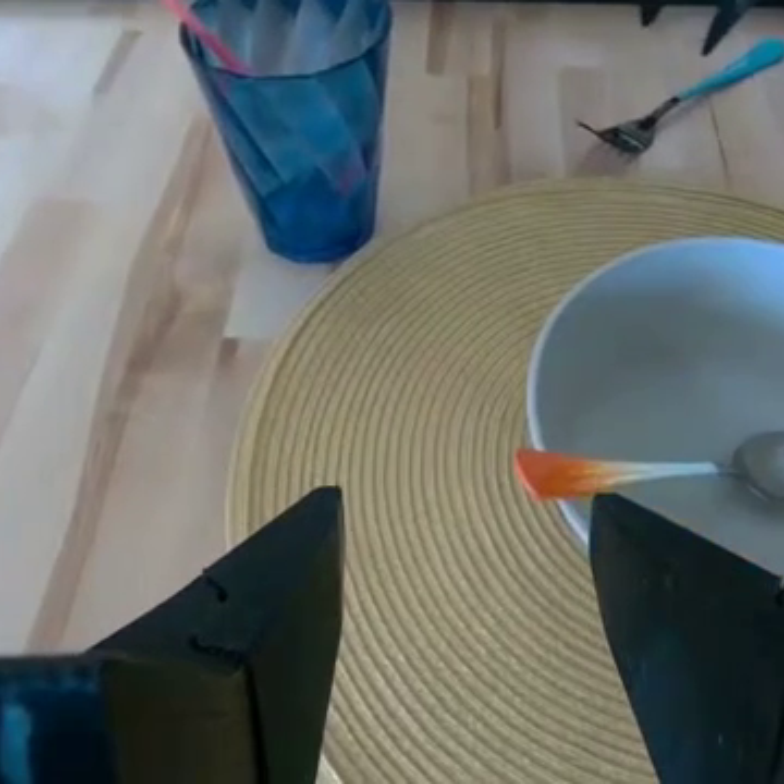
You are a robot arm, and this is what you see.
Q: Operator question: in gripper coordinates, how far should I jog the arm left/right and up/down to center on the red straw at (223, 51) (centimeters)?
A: Go 9.3 centimeters to the left and 9.3 centimeters up.
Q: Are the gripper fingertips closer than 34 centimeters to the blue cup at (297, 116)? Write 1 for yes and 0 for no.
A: 1
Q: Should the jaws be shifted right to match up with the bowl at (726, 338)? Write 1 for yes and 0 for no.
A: 1
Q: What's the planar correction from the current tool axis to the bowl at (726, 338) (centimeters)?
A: In the tool frame, pointing the fingers straight at the bowl at (726, 338) calls for a shift of 12.7 centimeters to the right and 2.5 centimeters down.
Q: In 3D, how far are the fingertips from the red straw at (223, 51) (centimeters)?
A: roughly 27.5 centimeters
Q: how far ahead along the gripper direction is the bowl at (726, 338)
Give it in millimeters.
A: About 202 millimeters, forward only.
